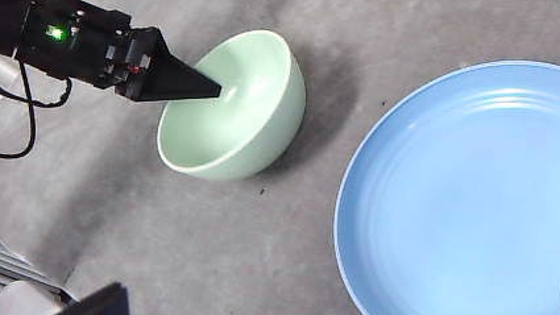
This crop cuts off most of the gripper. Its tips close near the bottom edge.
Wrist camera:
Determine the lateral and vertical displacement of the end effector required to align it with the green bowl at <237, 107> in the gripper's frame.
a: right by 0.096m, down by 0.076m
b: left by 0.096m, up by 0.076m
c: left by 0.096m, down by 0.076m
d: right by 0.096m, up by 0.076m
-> c
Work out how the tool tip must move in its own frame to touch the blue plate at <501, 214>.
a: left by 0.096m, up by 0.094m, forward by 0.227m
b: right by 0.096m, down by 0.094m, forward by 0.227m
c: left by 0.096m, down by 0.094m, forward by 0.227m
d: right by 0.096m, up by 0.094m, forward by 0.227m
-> b
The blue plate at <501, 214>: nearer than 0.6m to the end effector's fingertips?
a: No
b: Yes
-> b
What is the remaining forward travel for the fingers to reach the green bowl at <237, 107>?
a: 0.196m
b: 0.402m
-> b
